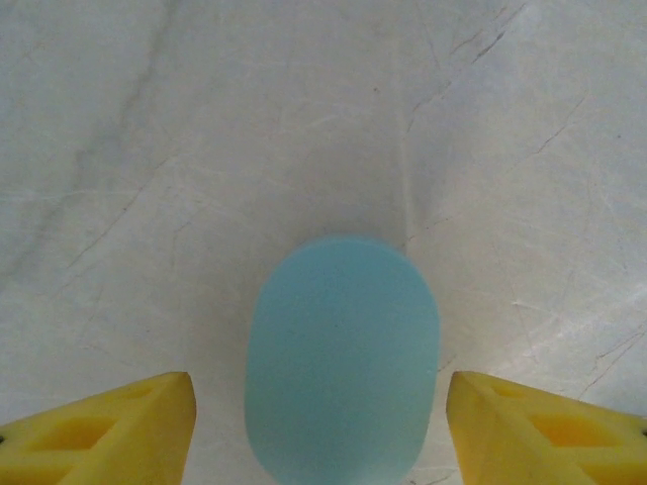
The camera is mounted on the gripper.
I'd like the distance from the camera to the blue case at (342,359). 8.2 cm
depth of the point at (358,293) 8.0 cm
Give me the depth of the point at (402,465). 8.5 cm
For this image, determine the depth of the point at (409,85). 9.8 cm
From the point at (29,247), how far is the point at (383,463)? 10.8 cm
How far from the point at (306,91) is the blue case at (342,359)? 6.5 cm
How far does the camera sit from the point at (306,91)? 9.9 cm
